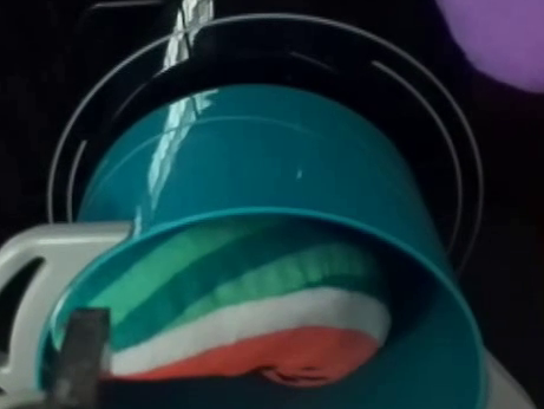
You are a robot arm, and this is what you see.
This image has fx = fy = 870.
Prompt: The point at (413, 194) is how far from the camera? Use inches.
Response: Approximately 9.3 inches

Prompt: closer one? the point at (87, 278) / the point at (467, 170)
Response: The point at (87, 278)

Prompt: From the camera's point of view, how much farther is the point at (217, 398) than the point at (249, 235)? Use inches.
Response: Approximately 3.4 inches

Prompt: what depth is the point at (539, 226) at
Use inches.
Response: Approximately 11.7 inches

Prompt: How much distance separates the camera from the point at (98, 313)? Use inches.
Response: Approximately 5.8 inches

